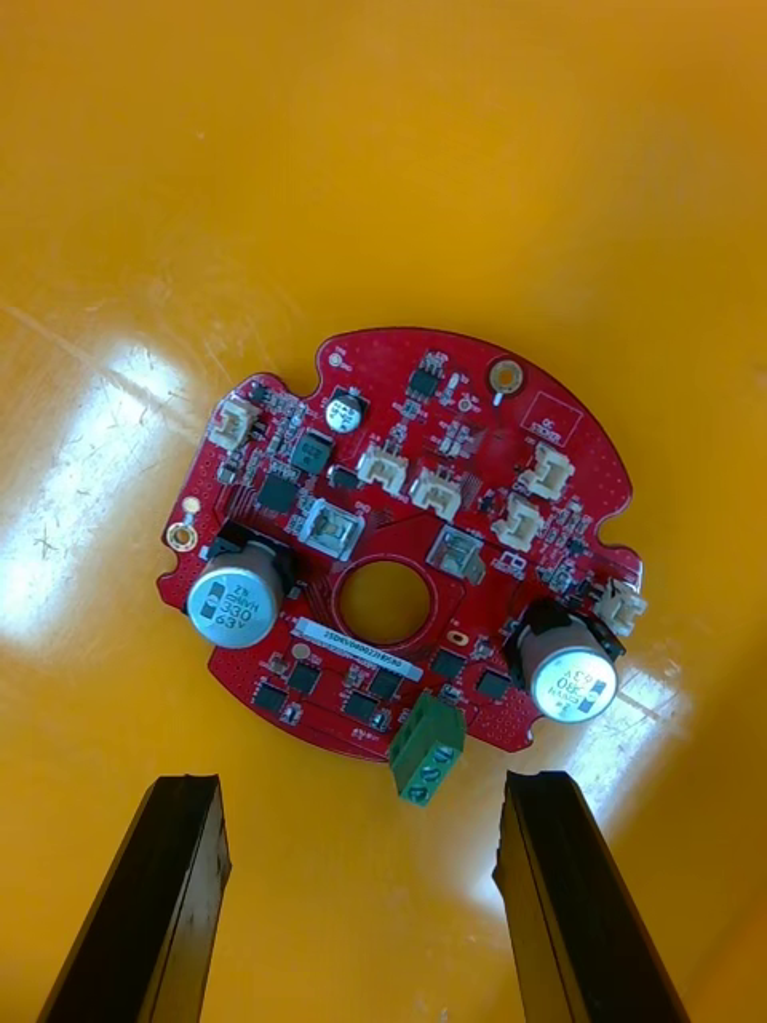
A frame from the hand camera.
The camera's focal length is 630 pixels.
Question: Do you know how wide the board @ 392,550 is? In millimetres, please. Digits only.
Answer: 84

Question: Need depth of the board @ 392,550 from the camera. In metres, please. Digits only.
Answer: 0.123

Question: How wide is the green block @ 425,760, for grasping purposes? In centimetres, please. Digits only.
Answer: 2.1

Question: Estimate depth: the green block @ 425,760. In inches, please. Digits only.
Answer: 4.7

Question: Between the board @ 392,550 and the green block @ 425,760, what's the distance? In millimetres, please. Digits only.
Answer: 40

